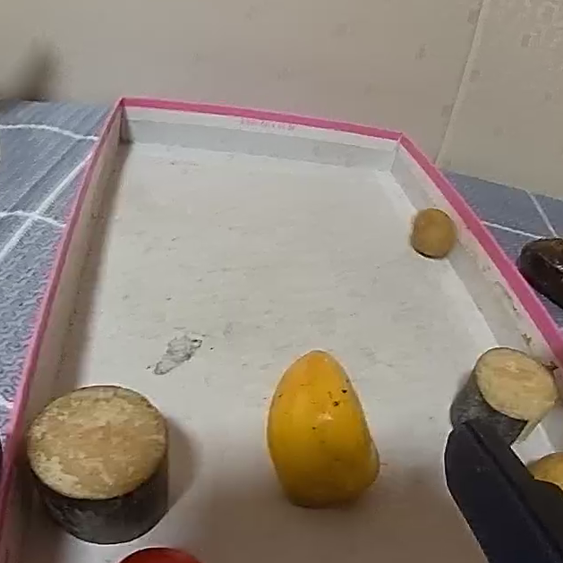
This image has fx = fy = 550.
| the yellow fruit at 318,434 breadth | 28 mm. |
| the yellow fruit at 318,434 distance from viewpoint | 140 mm. |
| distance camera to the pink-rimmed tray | 261 mm. |
